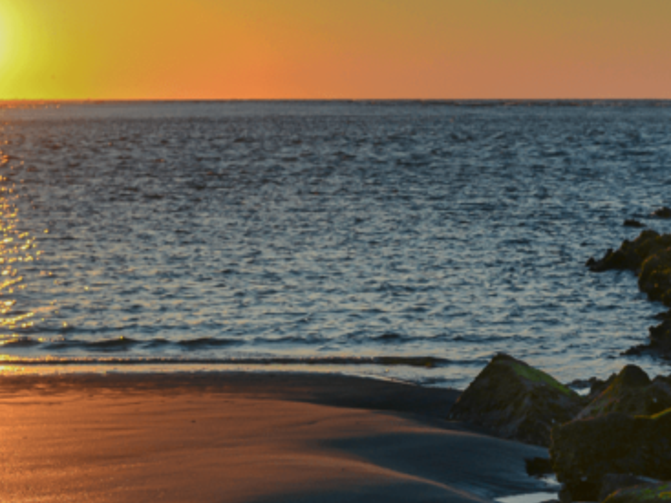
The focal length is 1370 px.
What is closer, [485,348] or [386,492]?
[386,492]

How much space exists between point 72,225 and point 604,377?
21.9 m

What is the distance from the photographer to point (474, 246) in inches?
1168

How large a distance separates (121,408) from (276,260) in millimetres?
13663

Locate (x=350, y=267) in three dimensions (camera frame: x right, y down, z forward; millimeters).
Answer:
(295, 310, 25909)

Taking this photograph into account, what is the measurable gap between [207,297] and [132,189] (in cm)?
2849

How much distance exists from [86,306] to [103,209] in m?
19.3

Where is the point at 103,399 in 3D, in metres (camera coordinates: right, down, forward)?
(-2.23, 1.45, 13.94)

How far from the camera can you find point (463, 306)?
21.3m

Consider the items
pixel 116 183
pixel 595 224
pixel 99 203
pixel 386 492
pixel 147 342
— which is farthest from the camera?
pixel 116 183

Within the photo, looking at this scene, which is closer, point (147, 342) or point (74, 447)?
point (74, 447)

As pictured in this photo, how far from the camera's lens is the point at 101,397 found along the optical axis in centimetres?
1407

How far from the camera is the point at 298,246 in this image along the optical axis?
29569 mm

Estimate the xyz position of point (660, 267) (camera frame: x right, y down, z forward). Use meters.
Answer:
(5.97, 0.30, 24.68)

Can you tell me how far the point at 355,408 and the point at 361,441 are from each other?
180 centimetres

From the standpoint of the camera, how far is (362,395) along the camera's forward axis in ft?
46.9

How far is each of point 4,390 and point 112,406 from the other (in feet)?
5.40

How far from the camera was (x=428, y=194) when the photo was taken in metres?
45.9

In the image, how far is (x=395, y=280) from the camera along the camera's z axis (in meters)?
24.1

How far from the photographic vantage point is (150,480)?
33.7 feet

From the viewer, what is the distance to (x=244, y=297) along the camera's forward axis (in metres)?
22.4

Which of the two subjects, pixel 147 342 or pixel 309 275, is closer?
pixel 147 342

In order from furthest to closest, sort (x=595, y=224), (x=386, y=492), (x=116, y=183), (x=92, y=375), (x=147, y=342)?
(x=116, y=183) > (x=595, y=224) > (x=147, y=342) > (x=92, y=375) > (x=386, y=492)
